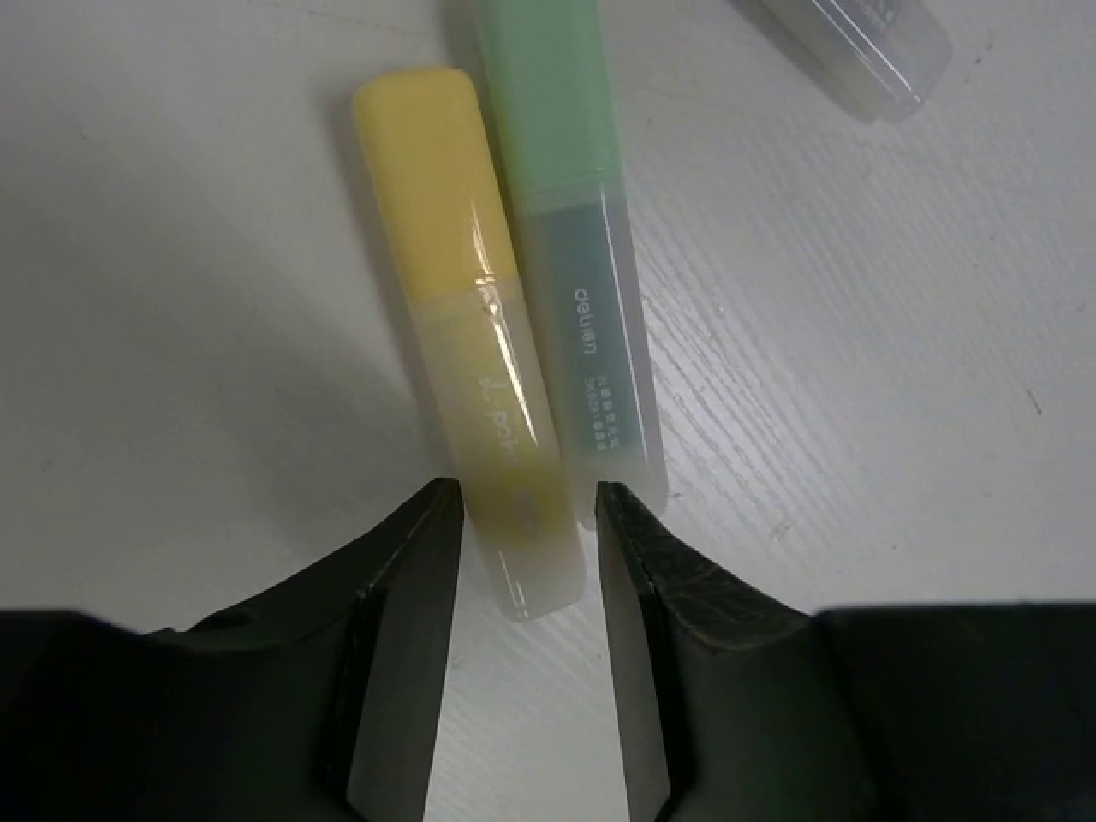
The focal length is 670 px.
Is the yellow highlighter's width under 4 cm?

yes

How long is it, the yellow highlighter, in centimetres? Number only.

11.6

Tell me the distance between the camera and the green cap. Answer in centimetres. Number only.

12.8

